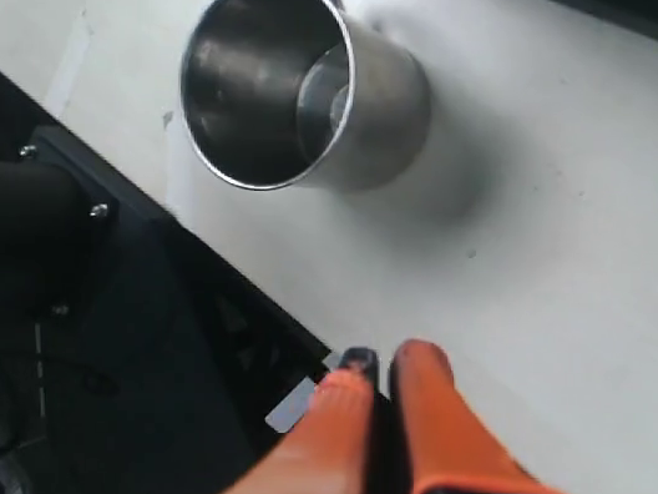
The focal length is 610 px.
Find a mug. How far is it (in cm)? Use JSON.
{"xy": [369, 104], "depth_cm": 23.7}
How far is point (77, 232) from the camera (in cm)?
36.8
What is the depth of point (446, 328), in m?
0.29
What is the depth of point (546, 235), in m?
0.27
